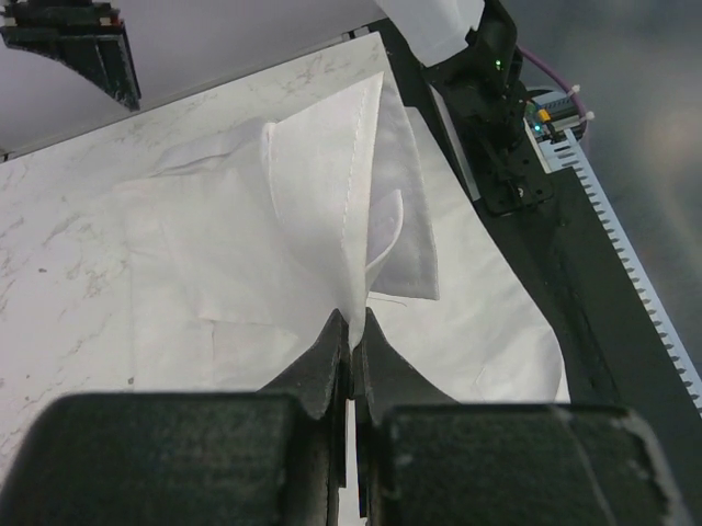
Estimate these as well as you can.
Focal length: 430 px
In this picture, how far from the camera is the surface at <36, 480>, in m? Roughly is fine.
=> ~0.03 m
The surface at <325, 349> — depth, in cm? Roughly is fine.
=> ~10 cm
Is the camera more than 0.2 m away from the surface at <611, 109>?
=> Yes
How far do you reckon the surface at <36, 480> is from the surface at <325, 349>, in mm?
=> ~74 mm
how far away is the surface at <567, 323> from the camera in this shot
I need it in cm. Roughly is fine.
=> ~40 cm
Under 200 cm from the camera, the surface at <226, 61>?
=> Yes
